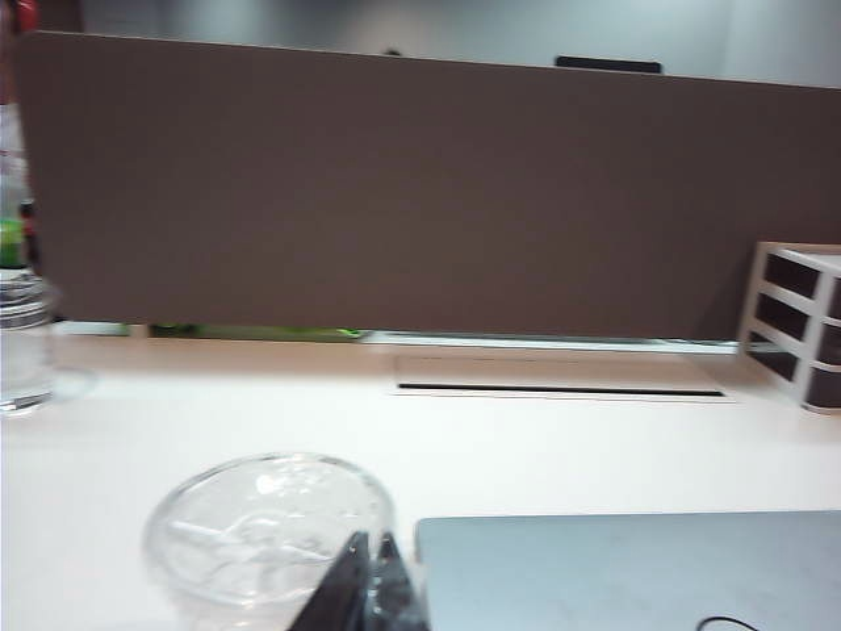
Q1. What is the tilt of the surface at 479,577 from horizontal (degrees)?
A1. 1

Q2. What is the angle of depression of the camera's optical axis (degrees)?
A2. 18

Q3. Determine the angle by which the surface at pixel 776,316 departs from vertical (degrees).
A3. 1

